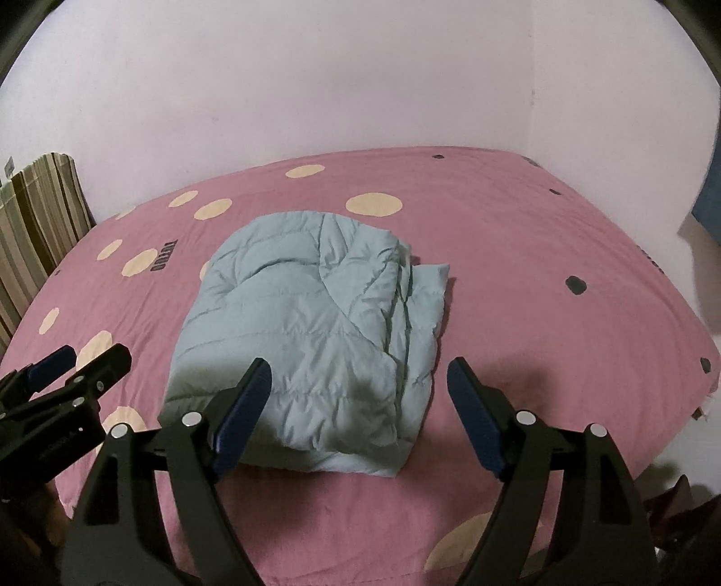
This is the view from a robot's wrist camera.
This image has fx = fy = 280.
> In this image, is the pink dotted bed @ 518,253 over 800 millimeters away from the camera? Reply YES or NO.
NO.
> Assess if the spot at pixel 541,433 is at a larger distance from the camera than the spot at pixel 170,200. Reply YES or NO.
NO.
> Estimate how far from the lens the spot at pixel 298,319 is. (Unit: millimetres)
Approx. 212 millimeters.
> Tell me how far into the scene the spot at pixel 453,297 sits, measured from the camera. (Unit: millimetres)
Approx. 324 millimeters.
> How much distance lies between the pink dotted bed @ 518,253 and the spot at pixel 360,397, point to point? (Unit: millimetres)
Approx. 339 millimeters.
> Say the depth of the spot at pixel 360,397. (Unit: millimetres)
Approx. 182 millimeters.
